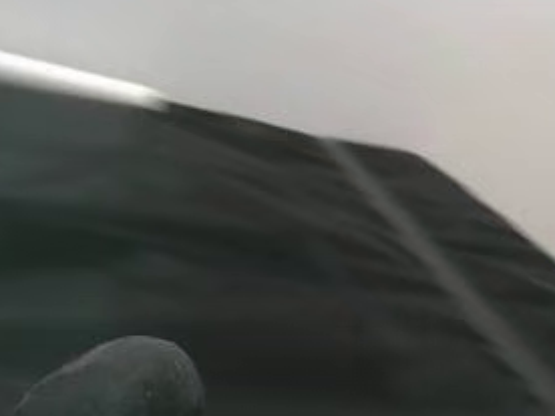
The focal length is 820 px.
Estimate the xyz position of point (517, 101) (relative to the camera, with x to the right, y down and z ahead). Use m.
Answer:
(0.234, -0.103, 0.787)

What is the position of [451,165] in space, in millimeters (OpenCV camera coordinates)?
(171, -41, 797)

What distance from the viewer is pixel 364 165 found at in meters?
0.691

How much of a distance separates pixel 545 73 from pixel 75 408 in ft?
2.542

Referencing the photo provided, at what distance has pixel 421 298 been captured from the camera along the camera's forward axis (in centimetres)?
44.7

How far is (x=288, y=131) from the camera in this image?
738mm

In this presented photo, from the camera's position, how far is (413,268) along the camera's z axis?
485 mm

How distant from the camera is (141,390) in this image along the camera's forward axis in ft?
0.264

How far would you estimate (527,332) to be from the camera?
437 mm

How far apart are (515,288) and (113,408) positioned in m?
0.450

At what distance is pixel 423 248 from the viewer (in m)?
0.525

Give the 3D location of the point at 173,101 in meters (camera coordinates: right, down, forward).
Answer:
(-0.089, -0.091, 0.723)

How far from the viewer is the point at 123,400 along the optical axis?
77 mm

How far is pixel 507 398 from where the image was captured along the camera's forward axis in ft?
1.200
